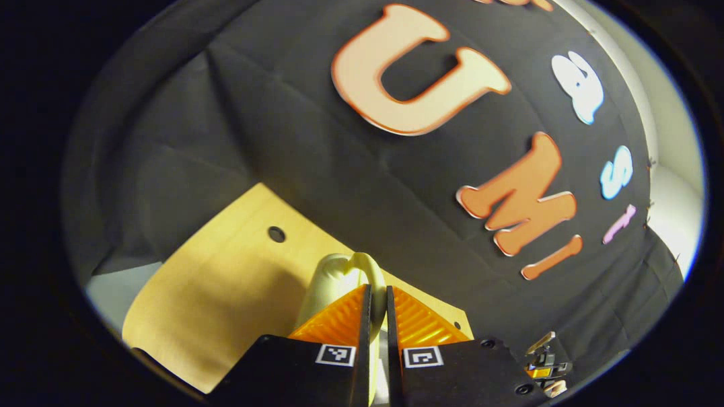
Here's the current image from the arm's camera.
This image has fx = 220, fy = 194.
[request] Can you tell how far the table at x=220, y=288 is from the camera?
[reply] about 34.1 cm
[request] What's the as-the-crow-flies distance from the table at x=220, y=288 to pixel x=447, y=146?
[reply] about 58.7 cm
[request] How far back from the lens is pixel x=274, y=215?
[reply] about 62.6 cm
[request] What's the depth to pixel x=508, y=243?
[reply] about 53.7 cm
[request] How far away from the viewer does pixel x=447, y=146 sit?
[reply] about 41.8 cm
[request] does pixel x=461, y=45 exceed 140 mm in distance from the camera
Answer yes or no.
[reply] yes
